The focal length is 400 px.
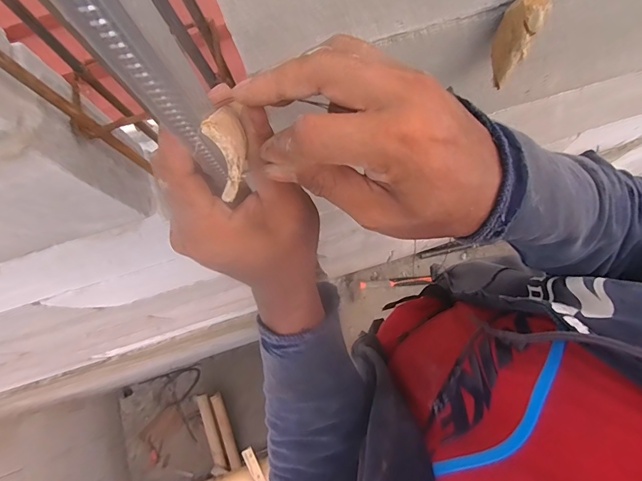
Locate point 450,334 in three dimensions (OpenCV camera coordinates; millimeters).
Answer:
(145, 103, 438)

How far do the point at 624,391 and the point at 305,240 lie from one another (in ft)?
0.658

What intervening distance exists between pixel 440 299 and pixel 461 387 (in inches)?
7.88

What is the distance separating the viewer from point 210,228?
235 millimetres

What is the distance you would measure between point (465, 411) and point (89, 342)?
118.9cm

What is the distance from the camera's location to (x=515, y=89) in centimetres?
46.6

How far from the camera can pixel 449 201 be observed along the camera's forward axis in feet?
0.648

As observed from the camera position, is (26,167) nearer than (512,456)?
No

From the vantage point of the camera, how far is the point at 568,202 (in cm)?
23.4

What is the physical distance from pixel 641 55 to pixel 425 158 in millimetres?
527

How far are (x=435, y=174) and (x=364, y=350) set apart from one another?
372 mm

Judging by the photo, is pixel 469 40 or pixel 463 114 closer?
pixel 463 114

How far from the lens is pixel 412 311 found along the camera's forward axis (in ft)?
1.771

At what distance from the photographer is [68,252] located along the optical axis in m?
0.551

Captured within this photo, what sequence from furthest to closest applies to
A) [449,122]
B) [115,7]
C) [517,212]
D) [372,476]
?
[372,476] > [517,212] > [449,122] > [115,7]

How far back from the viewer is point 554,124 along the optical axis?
622 mm

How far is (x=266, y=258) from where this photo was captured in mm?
257

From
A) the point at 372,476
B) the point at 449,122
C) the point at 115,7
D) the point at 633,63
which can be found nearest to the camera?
the point at 115,7

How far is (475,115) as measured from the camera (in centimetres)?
22.4

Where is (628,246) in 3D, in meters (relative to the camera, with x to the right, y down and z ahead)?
(0.223, 0.004, 0.271)

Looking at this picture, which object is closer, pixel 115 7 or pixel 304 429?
pixel 115 7

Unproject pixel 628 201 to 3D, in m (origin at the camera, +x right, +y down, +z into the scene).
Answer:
(0.221, -0.028, 0.268)

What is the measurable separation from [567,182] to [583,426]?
141mm
